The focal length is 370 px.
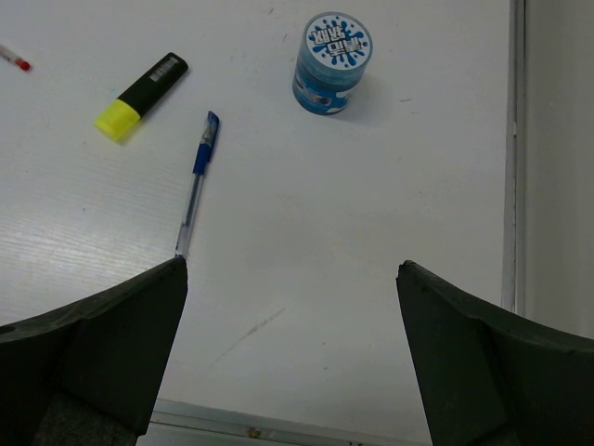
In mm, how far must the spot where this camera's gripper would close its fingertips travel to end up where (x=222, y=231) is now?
192

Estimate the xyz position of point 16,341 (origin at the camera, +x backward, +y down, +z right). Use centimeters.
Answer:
(-6.5, 2.2, -5.2)

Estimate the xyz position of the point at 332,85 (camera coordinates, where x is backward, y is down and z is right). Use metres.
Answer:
(-0.326, -0.121, 0.025)

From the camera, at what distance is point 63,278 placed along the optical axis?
29.8 cm

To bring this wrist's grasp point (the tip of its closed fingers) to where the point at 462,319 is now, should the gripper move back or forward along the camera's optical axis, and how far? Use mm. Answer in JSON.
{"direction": "back", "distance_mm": 62}

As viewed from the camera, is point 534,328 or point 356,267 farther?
point 356,267

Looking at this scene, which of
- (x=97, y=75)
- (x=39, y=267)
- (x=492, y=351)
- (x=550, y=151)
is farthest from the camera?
(x=550, y=151)

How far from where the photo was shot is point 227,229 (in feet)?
1.083

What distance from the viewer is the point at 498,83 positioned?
42.6cm

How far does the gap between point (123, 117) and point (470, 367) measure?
34.0cm

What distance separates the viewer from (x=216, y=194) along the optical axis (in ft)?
1.104

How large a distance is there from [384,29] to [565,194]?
0.897ft

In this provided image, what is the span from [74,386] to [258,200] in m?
0.270

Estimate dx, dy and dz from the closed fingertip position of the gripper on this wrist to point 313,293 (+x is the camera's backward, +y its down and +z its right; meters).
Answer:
(-0.179, 0.046, 0.013)

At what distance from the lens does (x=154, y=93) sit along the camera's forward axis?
340mm

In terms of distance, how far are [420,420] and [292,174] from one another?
25.0 centimetres

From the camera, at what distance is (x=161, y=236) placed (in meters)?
0.319

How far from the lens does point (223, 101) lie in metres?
0.362

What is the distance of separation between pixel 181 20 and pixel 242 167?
0.576ft

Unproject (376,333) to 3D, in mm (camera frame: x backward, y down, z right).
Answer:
(-328, 102, 64)

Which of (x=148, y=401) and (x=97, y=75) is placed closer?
(x=148, y=401)

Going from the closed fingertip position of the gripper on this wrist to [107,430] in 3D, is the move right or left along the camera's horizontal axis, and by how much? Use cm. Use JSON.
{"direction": "left", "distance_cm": 4.4}

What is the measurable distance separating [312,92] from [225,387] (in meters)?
0.272

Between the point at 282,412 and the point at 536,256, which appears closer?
the point at 282,412

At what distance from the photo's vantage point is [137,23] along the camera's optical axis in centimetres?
36.8

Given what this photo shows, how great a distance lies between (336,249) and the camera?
13.46 inches

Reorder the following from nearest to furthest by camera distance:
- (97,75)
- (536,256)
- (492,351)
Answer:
(492,351) → (97,75) → (536,256)
